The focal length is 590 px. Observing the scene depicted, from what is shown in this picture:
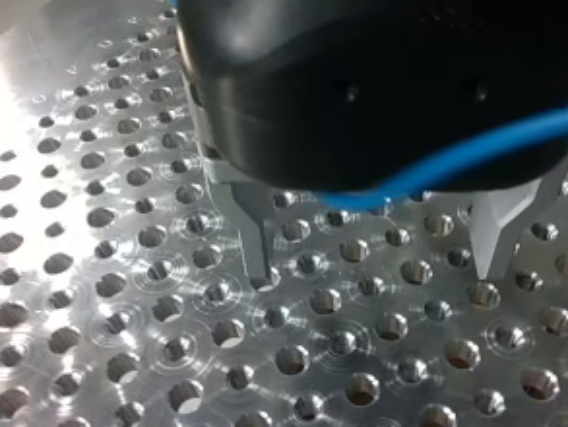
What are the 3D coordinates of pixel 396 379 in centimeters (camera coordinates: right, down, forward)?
(2.9, 4.3, 14.9)

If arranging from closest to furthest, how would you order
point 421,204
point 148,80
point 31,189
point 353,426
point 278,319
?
point 353,426 → point 278,319 → point 421,204 → point 31,189 → point 148,80

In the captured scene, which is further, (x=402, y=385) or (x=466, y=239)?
(x=466, y=239)

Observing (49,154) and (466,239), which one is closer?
(466,239)

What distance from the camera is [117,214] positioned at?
19.8 centimetres

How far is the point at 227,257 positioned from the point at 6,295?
6.5cm

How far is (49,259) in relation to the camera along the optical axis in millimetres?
188

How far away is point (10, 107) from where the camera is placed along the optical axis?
0.240 meters

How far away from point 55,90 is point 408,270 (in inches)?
6.33

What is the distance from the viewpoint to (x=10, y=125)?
9.20 inches

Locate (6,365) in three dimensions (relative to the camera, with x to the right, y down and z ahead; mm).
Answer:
(-74, 41, 165)

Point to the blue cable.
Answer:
[543, 127]

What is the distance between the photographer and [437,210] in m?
0.185

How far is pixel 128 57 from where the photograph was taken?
25.6 centimetres

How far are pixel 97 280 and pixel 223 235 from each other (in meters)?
0.039

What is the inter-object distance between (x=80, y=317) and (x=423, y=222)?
10.6 cm

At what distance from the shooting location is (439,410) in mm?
143

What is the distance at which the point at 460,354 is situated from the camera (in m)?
0.154
